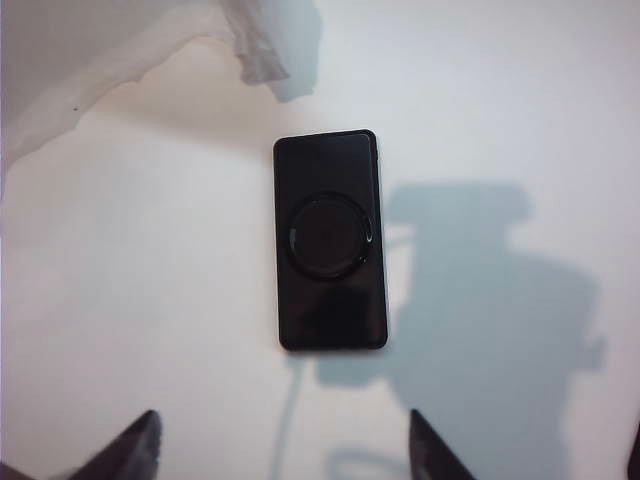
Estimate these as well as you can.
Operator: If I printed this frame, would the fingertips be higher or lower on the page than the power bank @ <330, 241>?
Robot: Lower
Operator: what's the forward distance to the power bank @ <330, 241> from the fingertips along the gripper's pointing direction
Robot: Roughly 7.2 inches
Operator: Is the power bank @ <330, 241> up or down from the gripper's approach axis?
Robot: Down
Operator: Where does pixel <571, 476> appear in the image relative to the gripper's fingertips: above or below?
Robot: Below
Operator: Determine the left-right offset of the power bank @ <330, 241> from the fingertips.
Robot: 0.3 inches right
